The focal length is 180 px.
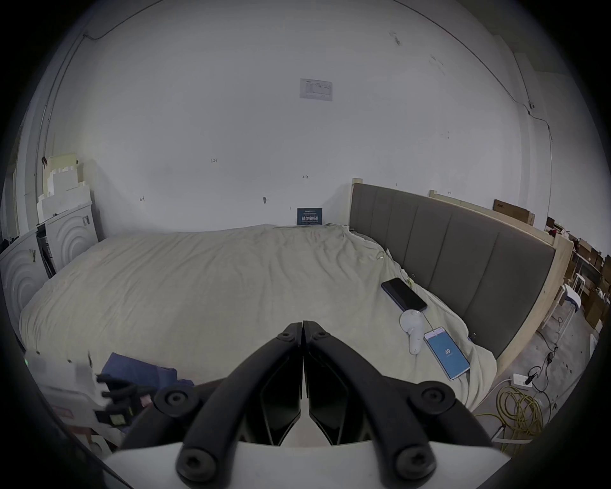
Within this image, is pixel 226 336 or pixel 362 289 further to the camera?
pixel 362 289

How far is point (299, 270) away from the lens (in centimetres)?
66.2

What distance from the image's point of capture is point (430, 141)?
1172 millimetres

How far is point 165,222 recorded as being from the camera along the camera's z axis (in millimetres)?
1080

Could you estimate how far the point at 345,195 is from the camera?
4.120 feet

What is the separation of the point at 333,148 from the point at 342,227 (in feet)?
1.784

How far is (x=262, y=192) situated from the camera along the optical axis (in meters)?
1.151

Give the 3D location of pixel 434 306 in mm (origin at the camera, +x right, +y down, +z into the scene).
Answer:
(381, 181, 431)

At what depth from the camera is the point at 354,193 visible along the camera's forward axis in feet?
3.666

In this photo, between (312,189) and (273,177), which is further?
(312,189)

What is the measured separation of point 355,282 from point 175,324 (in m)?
0.569

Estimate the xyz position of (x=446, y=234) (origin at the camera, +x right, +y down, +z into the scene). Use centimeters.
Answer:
(41.5, -3.2, 42.9)

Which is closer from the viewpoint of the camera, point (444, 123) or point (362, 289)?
point (362, 289)

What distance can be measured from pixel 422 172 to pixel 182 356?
1.842 meters

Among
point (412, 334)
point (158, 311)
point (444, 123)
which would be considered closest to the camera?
point (412, 334)

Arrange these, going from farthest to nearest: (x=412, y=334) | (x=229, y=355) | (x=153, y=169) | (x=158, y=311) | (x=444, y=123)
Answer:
(x=444, y=123) → (x=153, y=169) → (x=158, y=311) → (x=412, y=334) → (x=229, y=355)

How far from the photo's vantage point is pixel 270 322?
1.421 ft

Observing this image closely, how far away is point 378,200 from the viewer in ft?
2.712

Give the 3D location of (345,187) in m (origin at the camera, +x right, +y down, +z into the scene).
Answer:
(0.281, -0.412, 1.232)

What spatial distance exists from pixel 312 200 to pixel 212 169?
0.721m

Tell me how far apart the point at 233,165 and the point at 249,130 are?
25.3 centimetres

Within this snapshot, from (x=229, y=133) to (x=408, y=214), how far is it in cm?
112.1

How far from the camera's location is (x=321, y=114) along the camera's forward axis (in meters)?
1.012
